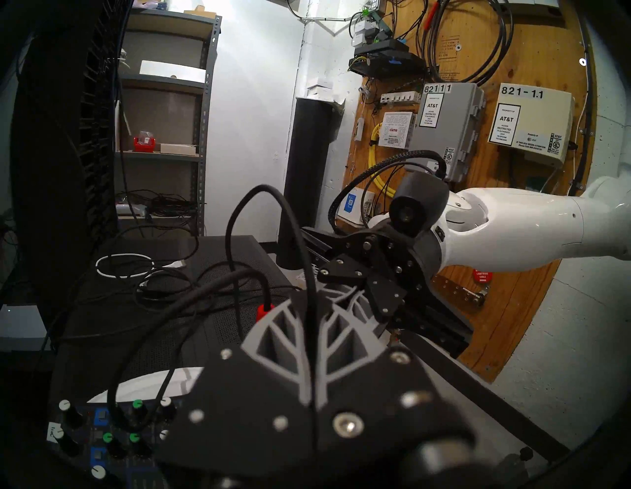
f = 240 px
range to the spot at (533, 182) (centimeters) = 72.1
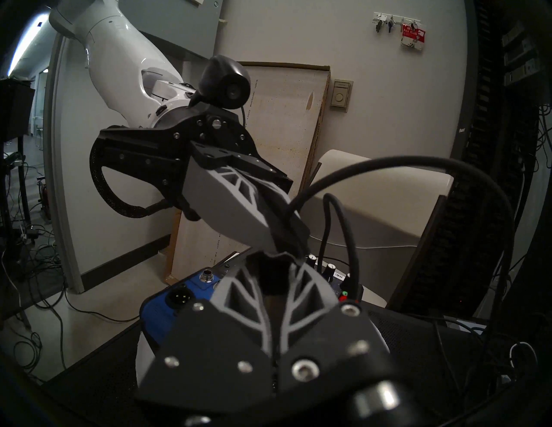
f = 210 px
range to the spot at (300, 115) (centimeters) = 92.4
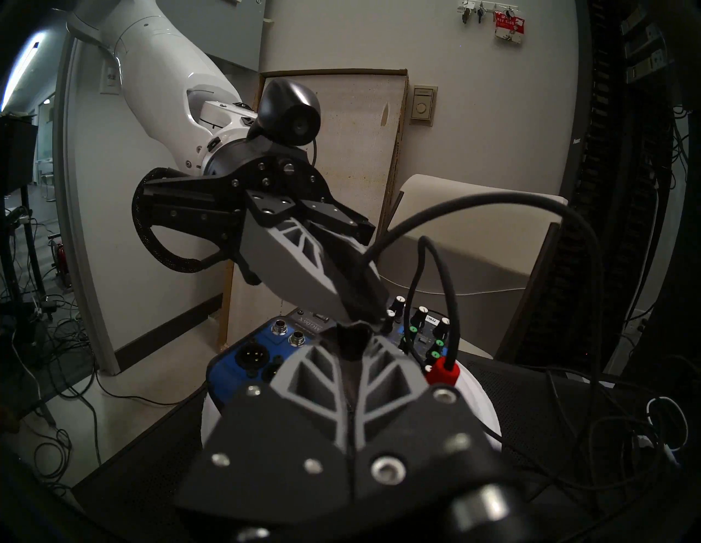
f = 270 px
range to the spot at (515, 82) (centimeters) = 80.5
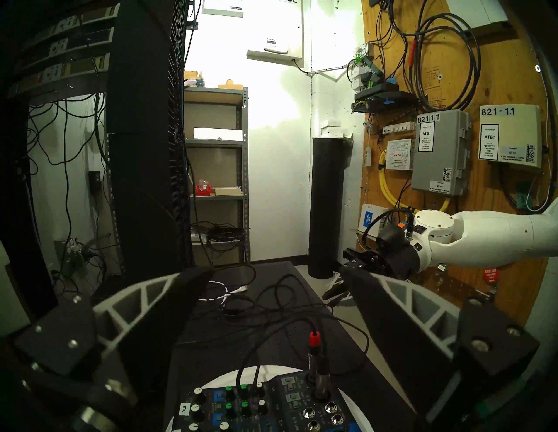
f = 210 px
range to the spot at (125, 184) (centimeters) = 45.7
